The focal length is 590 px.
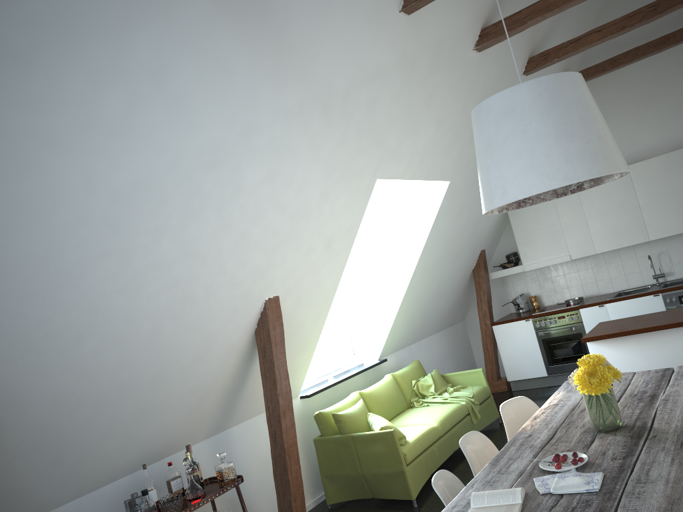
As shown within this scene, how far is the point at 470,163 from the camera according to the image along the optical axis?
6.16 m

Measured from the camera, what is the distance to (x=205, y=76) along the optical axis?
2966mm

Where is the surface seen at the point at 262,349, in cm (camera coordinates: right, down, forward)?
(-58, 69, 436)

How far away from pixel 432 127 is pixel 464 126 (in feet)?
2.11

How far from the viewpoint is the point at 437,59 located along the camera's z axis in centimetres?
467

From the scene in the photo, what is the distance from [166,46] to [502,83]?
404cm

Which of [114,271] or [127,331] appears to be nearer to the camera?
[114,271]

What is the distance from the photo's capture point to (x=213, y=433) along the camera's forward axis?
457 centimetres

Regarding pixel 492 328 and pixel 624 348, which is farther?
pixel 492 328

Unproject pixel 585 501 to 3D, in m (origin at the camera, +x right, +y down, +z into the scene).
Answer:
(0.90, 0.90, 2.17)

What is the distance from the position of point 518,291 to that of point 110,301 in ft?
20.5

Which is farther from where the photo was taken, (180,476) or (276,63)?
(180,476)

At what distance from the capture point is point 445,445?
535 centimetres

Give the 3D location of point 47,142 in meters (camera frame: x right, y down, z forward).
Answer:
(-1.23, -0.48, 2.48)

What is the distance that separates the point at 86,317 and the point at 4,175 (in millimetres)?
931

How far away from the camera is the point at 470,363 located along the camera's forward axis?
848cm

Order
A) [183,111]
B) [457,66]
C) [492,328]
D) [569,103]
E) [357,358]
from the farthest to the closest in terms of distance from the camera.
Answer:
[492,328] → [357,358] → [457,66] → [183,111] → [569,103]

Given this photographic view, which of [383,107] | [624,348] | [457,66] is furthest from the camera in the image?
[457,66]

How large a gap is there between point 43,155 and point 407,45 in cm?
271

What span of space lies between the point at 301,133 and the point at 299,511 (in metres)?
2.75

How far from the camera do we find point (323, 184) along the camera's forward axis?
13.8 ft

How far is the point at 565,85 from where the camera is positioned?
2.64m

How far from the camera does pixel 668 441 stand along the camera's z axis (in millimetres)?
2521
